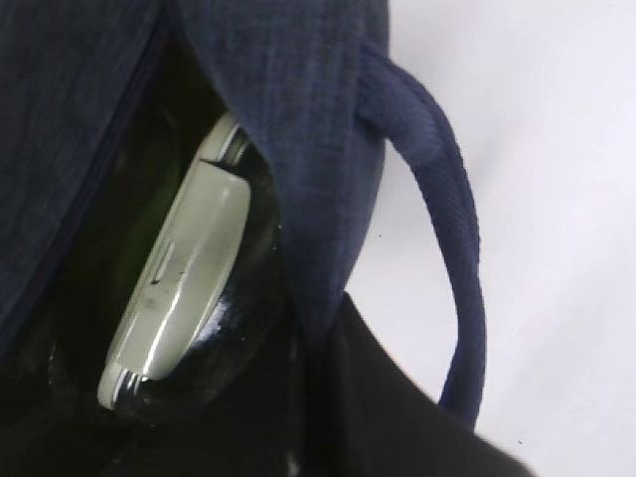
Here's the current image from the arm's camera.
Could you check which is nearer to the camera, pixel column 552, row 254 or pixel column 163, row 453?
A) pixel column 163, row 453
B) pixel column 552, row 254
A
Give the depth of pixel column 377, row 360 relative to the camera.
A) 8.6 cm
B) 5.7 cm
A
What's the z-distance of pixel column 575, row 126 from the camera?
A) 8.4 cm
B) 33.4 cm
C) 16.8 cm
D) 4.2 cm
B
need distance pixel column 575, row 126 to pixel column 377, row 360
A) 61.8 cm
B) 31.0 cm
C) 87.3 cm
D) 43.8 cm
B
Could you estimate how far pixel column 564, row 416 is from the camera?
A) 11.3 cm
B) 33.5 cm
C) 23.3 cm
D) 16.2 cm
B
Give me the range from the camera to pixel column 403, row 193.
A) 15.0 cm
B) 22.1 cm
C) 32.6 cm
C
